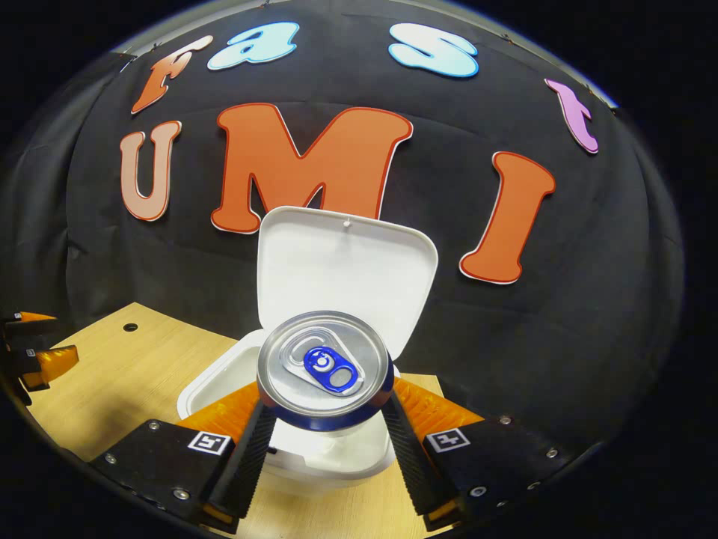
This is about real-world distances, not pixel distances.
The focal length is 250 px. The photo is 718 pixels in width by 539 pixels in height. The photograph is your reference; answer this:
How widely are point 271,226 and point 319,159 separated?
20.5cm

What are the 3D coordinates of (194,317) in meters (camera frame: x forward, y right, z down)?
(0.588, -0.493, 0.163)

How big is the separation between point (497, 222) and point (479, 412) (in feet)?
2.214

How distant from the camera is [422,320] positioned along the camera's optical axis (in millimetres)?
536

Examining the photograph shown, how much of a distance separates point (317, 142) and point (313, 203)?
125mm

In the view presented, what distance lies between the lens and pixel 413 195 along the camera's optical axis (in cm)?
39.5

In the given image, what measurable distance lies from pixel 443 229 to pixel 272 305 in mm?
330

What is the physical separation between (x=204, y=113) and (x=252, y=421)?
547 millimetres

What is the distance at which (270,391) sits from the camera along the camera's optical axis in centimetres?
9.0

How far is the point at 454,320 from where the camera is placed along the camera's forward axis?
1.731ft

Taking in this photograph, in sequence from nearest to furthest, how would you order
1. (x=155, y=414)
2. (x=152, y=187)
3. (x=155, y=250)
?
(x=155, y=414) → (x=152, y=187) → (x=155, y=250)

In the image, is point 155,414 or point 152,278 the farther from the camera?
point 152,278

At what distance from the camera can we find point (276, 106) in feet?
1.020

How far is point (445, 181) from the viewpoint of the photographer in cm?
37.7

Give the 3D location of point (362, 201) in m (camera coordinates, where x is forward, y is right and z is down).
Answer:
(0.400, 0.008, -0.132)

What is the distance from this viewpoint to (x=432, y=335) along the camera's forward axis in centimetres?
55.7

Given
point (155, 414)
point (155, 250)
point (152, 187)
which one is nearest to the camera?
point (155, 414)

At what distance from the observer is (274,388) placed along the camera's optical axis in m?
0.092

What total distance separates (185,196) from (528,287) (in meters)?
0.803

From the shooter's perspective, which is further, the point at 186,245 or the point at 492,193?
the point at 186,245

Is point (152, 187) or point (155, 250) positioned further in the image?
point (155, 250)

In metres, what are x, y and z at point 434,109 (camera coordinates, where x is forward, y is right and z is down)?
(0.312, 0.142, -0.308)

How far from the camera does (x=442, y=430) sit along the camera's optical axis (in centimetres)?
7.6
